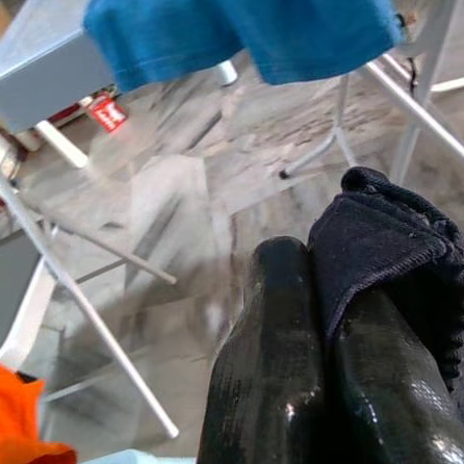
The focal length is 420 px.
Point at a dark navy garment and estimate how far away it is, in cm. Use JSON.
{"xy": [154, 33], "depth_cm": 28.5}
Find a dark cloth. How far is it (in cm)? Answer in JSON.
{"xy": [381, 236], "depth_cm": 7.7}
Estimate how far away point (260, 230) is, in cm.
118.2
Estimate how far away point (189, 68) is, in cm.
30.3
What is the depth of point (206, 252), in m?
1.218
